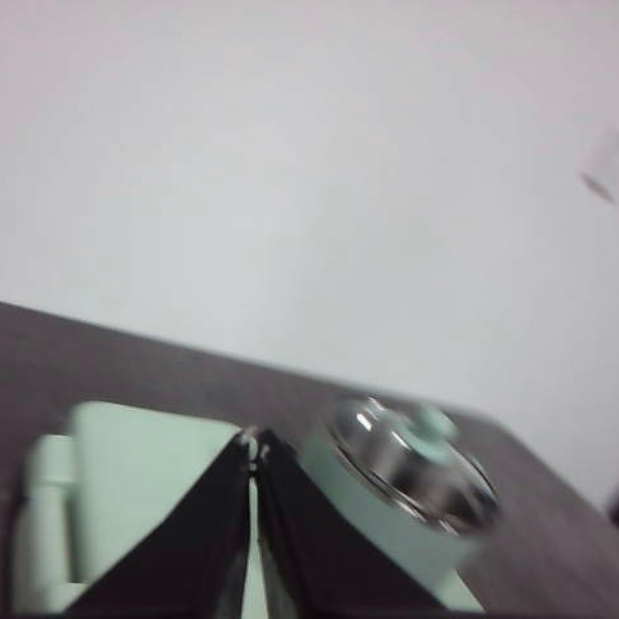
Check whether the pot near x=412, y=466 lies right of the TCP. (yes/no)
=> Yes
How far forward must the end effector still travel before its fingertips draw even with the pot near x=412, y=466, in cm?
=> 31.0
